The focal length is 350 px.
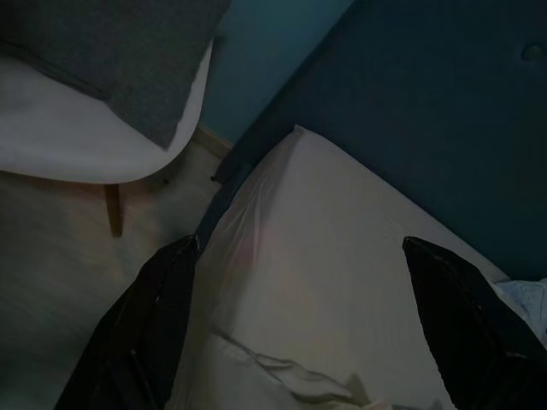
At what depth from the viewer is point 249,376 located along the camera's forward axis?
14.41 inches

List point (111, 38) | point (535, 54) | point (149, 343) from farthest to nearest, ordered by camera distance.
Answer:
point (535, 54) > point (111, 38) > point (149, 343)

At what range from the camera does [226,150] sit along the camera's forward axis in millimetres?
1029

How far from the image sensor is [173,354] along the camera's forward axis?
3.38 inches

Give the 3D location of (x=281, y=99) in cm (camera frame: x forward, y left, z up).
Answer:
(72.7, -2.0, 21.1)

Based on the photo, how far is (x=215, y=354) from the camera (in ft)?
1.241

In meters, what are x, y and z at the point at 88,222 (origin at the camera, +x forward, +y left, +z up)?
(0.833, 0.448, -0.058)

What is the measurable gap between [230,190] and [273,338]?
0.436 metres

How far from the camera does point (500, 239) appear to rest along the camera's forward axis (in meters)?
0.829

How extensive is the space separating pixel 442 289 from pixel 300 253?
0.434 m

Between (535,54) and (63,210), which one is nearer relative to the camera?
(535,54)

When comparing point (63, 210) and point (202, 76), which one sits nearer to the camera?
point (202, 76)

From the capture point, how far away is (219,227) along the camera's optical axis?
656 millimetres

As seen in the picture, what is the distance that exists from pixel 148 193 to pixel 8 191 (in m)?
0.316

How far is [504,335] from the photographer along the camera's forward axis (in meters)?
0.068

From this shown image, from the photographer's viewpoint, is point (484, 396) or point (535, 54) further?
point (535, 54)

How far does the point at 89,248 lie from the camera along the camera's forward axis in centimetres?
82.3

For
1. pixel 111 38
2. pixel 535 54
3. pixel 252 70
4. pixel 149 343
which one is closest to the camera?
pixel 149 343

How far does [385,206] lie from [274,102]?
33.8cm

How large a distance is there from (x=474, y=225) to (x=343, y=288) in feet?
1.586

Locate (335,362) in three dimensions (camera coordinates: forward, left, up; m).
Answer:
(0.458, -0.086, -0.221)

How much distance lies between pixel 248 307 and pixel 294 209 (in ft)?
0.613

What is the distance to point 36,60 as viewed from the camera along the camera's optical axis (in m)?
0.410
